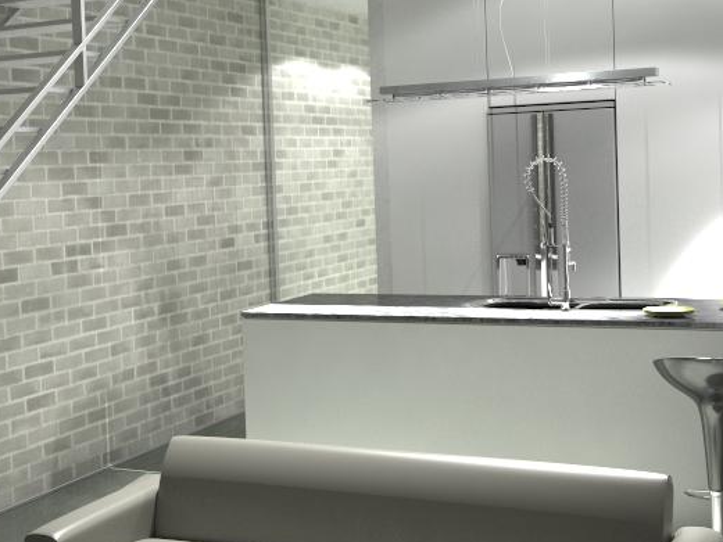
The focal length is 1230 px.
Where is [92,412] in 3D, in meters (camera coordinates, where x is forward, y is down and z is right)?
(6.95, 0.81, -1.54)

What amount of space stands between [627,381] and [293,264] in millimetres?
3808

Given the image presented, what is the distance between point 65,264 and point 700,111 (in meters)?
3.69

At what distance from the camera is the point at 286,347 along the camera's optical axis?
621 cm

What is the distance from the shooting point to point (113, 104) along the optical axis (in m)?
7.13

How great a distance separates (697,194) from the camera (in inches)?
286

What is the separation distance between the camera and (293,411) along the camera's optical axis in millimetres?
6228

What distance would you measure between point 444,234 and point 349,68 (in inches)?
62.2

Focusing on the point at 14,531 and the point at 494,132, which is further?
the point at 494,132

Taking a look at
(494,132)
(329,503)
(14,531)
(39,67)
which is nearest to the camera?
(329,503)

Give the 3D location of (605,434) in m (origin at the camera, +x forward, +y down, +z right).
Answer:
(5.65, 0.72, 1.07)

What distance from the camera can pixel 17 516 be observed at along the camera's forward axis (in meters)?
6.13

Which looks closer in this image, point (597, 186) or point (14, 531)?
point (14, 531)

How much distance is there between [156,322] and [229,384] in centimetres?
108

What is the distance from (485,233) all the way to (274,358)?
2.04 m

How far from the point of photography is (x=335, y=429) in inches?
242

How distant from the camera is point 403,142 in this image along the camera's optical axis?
25.9 ft

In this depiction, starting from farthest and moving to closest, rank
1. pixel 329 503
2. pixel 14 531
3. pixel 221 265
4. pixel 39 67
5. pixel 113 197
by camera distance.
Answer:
pixel 221 265
pixel 113 197
pixel 39 67
pixel 14 531
pixel 329 503

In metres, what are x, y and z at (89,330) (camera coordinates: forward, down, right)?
(6.92, 0.34, -1.55)

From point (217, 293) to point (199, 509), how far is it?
3944 millimetres

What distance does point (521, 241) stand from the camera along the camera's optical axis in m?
7.63

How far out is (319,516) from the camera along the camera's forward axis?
428 cm

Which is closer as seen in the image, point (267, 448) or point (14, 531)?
point (267, 448)
